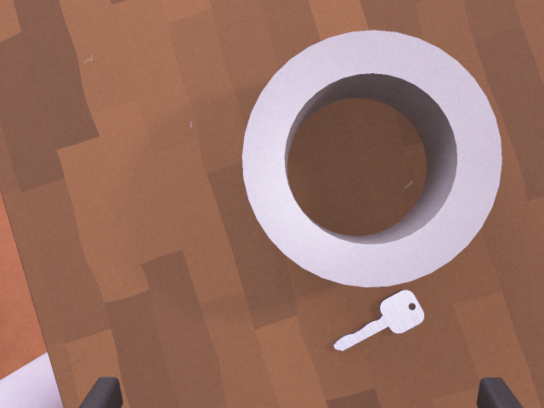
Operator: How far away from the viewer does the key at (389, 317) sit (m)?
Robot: It's roughly 0.244 metres from the lens.
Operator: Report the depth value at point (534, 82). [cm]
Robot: 24.2 centimetres or so.
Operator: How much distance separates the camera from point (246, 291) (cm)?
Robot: 25.2 centimetres, roughly.
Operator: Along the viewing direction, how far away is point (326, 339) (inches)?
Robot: 9.8 inches.
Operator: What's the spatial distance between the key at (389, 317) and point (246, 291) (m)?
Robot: Straight line: 0.079 metres.
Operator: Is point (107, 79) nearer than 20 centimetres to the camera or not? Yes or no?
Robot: no
